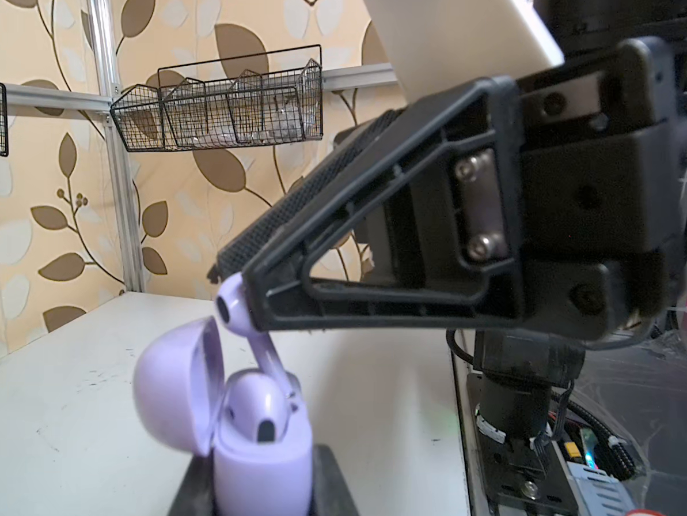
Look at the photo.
Depth estimate for the lilac charging case at (259, 501), please. Tell me briefly.
Maybe 7.0 cm.

From where this photo was taken, how far away is the lilac earbud at (230, 313)? Tell me briefly.
Depth: 9.4 cm.

How far does the camera sit from the spot at (12, 120)? Answer in a sentence.
The spot at (12, 120) sits about 56.3 cm away.

Compared with the spot at (209, 432), is the spot at (460, 246) farther from the camera?
yep

What is the distance between the camera and the spot at (672, 214)? Tell me briefly.
About 12.6 cm.

Estimate the true distance between the spot at (209, 432) and the lilac earbud at (230, 313). Tell me briefly.
Roughly 2.6 cm.

Let me know the depth of the spot at (297, 23). Tell me briefly.
Roughly 69.0 cm.

